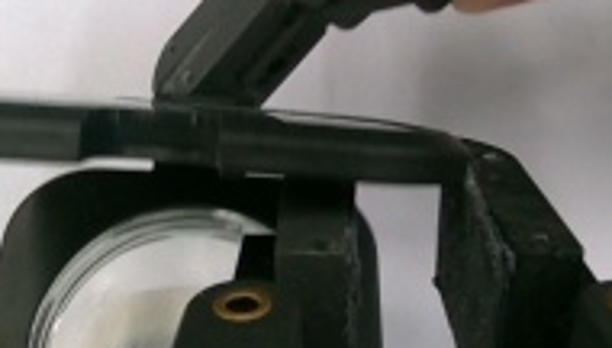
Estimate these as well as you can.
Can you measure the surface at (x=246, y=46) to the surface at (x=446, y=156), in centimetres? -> Around 8.6 cm
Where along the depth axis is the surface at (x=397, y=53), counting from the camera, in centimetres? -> Around 26.4 cm
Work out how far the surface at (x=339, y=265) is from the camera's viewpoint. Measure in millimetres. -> Around 79 mm
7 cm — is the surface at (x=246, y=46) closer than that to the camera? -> Nope
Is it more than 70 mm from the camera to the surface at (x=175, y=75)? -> Yep
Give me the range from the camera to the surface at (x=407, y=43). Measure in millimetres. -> Around 266 mm
